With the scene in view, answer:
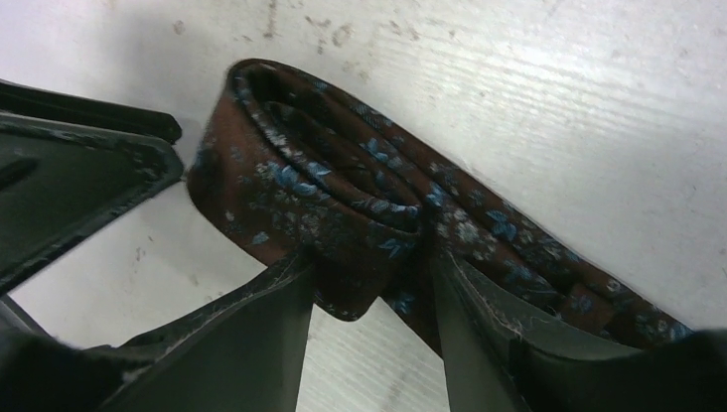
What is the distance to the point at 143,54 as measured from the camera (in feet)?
0.79

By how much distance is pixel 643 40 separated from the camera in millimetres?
125

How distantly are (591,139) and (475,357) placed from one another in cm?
8.6

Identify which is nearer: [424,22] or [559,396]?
[559,396]

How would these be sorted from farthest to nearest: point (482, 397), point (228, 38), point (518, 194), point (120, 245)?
point (120, 245) → point (228, 38) → point (518, 194) → point (482, 397)

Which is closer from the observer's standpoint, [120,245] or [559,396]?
[559,396]

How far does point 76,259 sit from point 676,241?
335mm

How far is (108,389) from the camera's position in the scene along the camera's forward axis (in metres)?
0.04

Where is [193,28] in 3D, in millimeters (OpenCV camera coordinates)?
(-85, -89, 219)

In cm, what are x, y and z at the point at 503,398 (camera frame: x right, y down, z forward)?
(2.3, 3.2, 6.9)

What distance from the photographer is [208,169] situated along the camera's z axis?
0.15 meters

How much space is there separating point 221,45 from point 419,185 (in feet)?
0.42

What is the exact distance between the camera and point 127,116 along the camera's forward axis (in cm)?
20.1

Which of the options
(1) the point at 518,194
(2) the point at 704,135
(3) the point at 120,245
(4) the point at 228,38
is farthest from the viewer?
(3) the point at 120,245

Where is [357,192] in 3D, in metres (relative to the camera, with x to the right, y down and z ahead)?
(-0.002, -0.004, 0.133)

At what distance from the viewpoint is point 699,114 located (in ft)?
0.39

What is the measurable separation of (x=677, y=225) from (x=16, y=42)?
1.304 ft

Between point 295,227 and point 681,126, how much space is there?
0.398 feet

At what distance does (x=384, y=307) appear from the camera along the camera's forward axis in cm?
17.9

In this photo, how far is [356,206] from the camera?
5.22 inches

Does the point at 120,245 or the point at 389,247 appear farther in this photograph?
the point at 120,245

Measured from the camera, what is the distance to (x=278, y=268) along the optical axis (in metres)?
0.12

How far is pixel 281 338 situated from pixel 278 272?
2.0 cm
